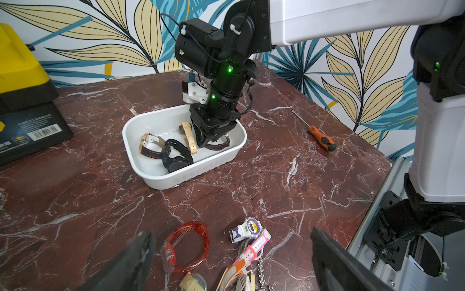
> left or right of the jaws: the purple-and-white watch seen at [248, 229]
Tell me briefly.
Right for the purple-and-white watch seen at [248, 229].
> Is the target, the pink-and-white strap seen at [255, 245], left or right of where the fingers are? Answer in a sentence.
That's right.
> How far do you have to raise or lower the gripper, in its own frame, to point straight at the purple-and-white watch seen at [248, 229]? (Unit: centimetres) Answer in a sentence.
Move the gripper 16.1 cm down.
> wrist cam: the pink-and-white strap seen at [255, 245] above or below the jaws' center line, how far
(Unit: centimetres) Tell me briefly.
Around 17.2 cm down, I think.
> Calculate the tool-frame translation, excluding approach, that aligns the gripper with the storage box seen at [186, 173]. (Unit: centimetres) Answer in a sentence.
You'd move 8.8 cm to the left and 10.1 cm down.
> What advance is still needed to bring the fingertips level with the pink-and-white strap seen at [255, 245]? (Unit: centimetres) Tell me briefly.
10.7 cm forward.
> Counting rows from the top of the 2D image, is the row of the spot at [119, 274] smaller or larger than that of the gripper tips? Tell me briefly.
The row number is larger for the spot at [119, 274].
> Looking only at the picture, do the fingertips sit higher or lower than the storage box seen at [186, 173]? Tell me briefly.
In the picture, the fingertips appear lower than the storage box seen at [186, 173].
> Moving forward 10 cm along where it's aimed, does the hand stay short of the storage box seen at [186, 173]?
yes
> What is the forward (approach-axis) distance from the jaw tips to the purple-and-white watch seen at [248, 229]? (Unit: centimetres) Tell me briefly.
12.7 cm along the approach axis.
